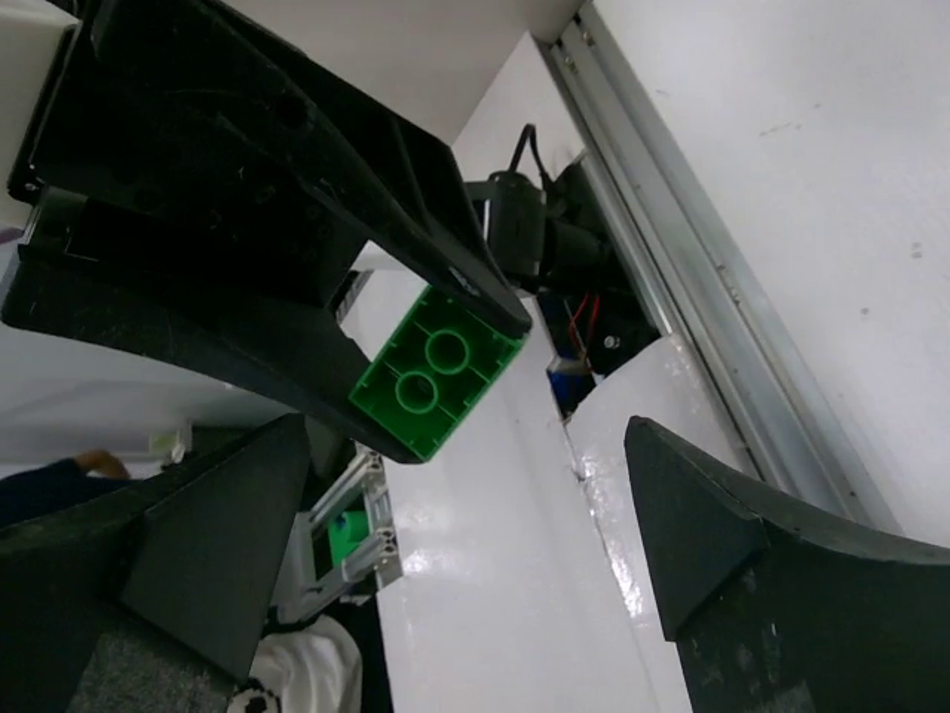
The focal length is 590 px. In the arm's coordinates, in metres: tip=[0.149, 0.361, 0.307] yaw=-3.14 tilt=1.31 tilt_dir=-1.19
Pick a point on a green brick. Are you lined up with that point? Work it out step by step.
Green brick: at (443, 357)
Where the gripper would land if lowered straight down: (918, 463)
Gap right in the picture ≈ -0.015 m
Gap up in the picture ≈ 0.021 m
Picture right, in the arm's axes = (cos(yaw), sin(yaw)) = (cos(-3.14), sin(-3.14)) = (-1.000, -0.002)
Picture up, in the arm's axes = (-sin(yaw), cos(yaw)) = (0.002, -1.000)
Move = gap right * picture right + gap up * picture up = -0.015 * (-1.000, -0.002) + 0.021 * (0.002, -1.000) = (0.015, -0.021) m
Target = tip + move = (0.149, 0.361) + (0.015, -0.021) = (0.164, 0.340) m
Length of the move = sqrt(0.015^2 + (-0.021)^2) = 0.026 m
Lined up (within 0.02 m)? 0.026 >= 0.02, so no
